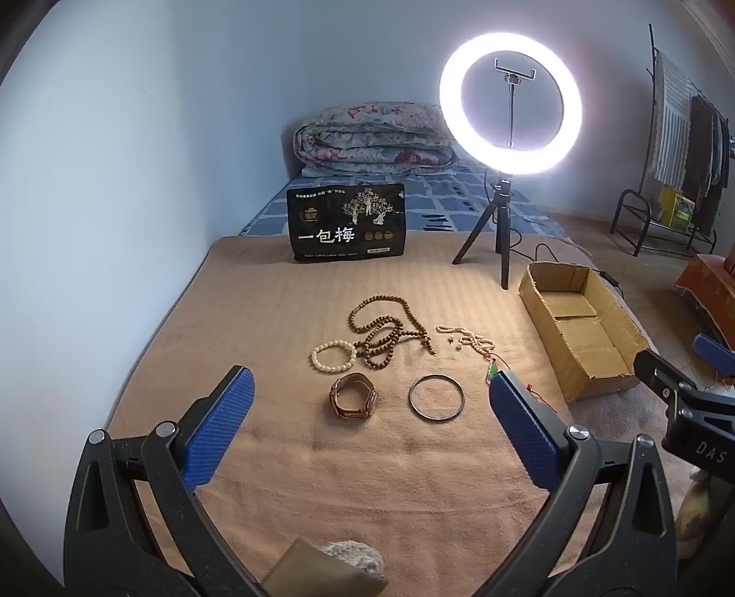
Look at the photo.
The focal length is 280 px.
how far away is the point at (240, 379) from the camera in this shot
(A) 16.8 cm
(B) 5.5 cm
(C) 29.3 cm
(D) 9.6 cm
(D)
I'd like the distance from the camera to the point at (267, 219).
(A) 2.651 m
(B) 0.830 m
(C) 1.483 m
(B)
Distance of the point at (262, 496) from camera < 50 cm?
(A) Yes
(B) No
(A)
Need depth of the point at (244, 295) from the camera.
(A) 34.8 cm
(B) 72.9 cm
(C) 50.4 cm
(C)
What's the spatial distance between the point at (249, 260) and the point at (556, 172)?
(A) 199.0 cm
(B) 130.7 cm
(A)
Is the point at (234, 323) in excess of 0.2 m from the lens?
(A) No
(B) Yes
(B)
